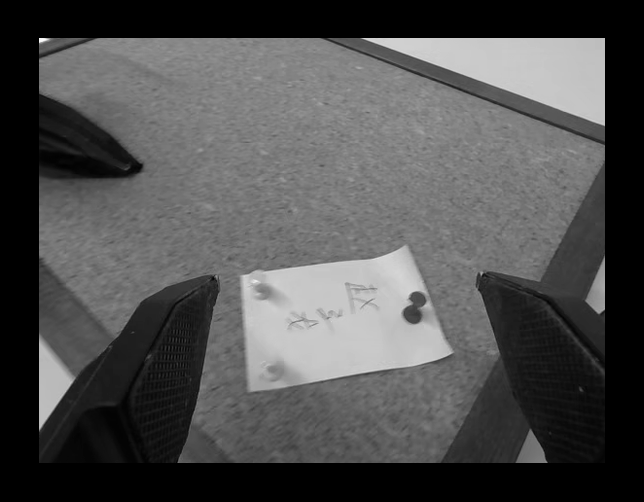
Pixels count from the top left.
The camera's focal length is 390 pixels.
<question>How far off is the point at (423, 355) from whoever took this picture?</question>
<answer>Around 14.4 centimeters</answer>
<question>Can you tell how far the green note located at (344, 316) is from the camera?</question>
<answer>Around 15.3 centimeters</answer>
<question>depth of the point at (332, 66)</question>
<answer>Around 28.4 centimeters</answer>
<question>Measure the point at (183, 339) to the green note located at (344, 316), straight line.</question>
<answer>Around 8.4 centimeters</answer>
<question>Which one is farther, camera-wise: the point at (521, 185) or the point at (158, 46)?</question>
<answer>The point at (158, 46)</answer>
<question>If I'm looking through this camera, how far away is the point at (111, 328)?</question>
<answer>Around 14.6 centimeters</answer>
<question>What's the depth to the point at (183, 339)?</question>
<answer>Around 7.9 centimeters</answer>
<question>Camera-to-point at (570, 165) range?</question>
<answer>Around 22.2 centimeters</answer>
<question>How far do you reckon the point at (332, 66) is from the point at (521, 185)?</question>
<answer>Around 16.1 centimeters</answer>
